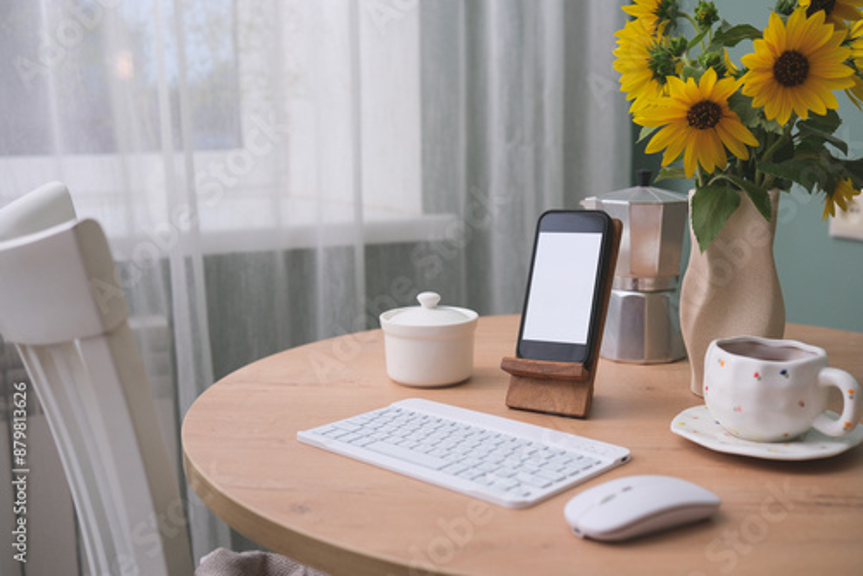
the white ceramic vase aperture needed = 87 millimeters
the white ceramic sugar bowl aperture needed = 84 millimeters
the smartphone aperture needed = 64 millimeters
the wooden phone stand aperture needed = 77 millimeters
